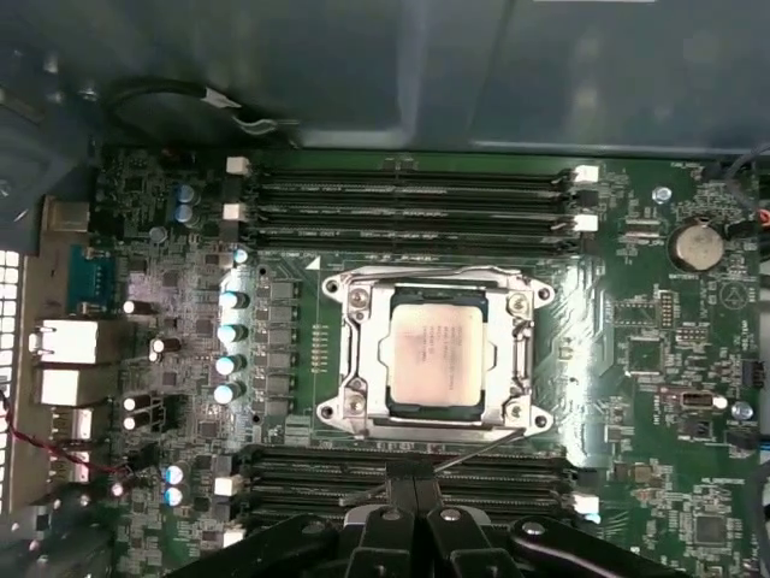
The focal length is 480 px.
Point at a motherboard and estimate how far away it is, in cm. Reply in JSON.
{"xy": [341, 312], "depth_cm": 21.4}
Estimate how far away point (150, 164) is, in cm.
22.1
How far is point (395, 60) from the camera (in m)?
0.148
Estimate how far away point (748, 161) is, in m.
0.206
